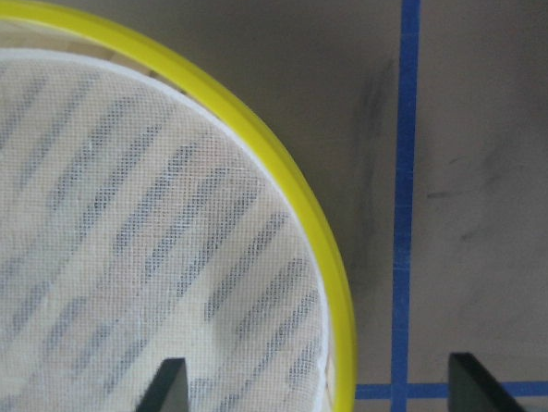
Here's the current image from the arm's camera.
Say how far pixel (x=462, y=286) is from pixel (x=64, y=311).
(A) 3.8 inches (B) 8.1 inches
B
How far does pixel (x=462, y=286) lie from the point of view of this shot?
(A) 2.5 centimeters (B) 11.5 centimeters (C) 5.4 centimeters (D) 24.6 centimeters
D
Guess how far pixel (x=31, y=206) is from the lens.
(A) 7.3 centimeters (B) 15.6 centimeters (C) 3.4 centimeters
B
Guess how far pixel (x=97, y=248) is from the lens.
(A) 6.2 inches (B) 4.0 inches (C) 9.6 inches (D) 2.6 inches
A
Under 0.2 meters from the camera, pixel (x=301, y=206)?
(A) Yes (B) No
A
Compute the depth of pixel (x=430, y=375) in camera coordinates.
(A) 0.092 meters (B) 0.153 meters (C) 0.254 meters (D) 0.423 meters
C
